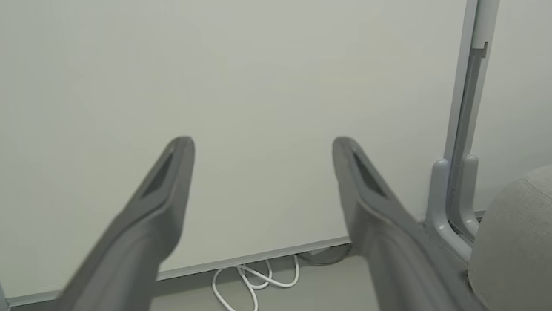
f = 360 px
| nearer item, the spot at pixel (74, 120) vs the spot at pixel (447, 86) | spot at pixel (74, 120) |
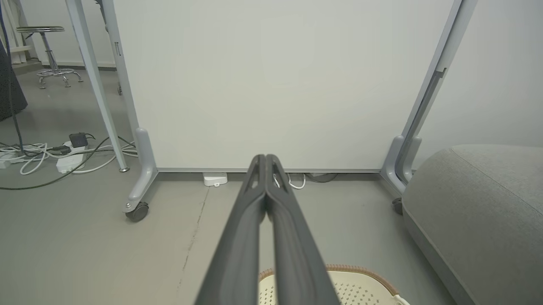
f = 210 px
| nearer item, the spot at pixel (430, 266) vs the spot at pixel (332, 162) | spot at pixel (430, 266) |
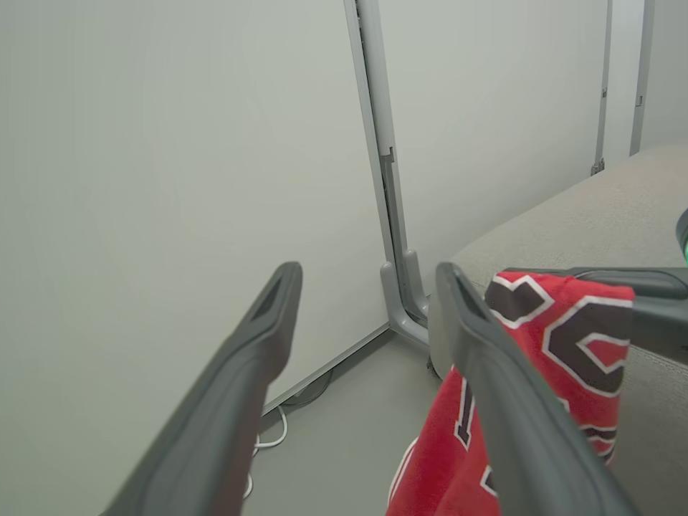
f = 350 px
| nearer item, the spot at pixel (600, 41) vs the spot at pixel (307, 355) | spot at pixel (307, 355) |
